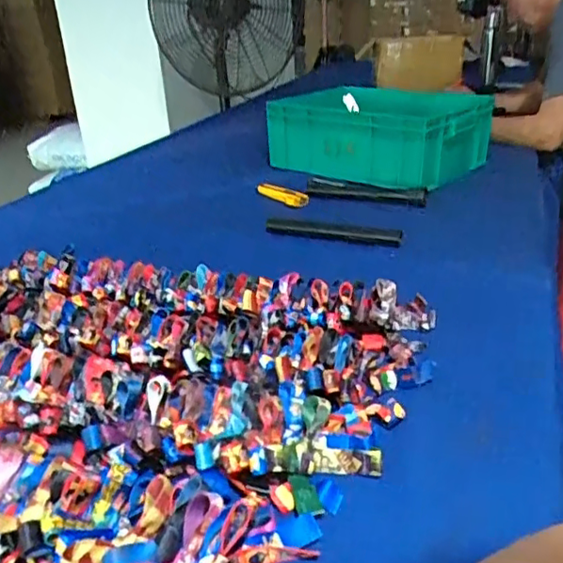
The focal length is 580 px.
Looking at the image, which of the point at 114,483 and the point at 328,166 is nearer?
the point at 114,483

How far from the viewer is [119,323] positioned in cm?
66.4

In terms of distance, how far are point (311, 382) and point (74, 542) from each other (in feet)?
0.794

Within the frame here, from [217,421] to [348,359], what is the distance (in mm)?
140

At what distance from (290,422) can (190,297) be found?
0.844 feet

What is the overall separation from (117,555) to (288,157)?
981 millimetres

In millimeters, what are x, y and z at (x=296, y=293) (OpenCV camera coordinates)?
(18, 14, 709)

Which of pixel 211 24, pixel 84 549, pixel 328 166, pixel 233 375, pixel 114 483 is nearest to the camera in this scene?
pixel 84 549

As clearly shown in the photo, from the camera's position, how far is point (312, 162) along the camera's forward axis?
1.223 metres

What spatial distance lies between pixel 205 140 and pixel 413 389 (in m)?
0.781

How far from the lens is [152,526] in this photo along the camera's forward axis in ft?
1.353

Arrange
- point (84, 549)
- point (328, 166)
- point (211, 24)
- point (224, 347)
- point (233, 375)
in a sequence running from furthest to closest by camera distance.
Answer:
point (211, 24), point (328, 166), point (224, 347), point (233, 375), point (84, 549)

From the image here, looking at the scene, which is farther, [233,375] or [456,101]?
[456,101]

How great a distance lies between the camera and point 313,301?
685mm

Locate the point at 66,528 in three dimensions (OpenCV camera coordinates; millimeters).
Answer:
(-146, 168, 394)

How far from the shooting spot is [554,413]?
57.1 cm

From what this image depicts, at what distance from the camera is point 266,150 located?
1.256 metres

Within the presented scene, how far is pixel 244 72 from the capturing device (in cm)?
204.8

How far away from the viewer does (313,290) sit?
68.7 cm

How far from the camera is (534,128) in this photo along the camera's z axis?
1277 millimetres

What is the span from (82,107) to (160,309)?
199.3 centimetres

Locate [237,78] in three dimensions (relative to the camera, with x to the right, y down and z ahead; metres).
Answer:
(-0.157, -0.726, 2.079)
